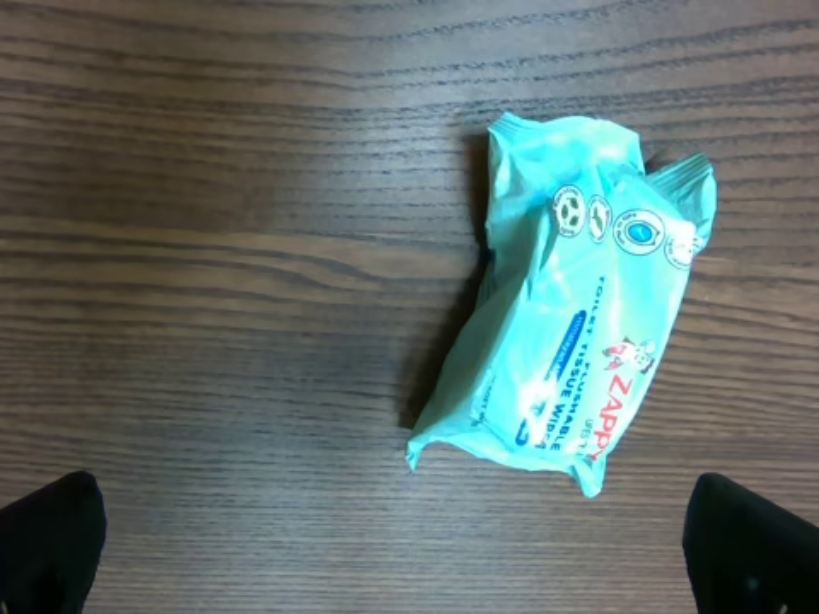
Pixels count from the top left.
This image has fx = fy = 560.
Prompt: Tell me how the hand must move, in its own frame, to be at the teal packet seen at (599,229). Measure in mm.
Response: 63 millimeters right, 23 millimeters up and 83 millimeters forward.

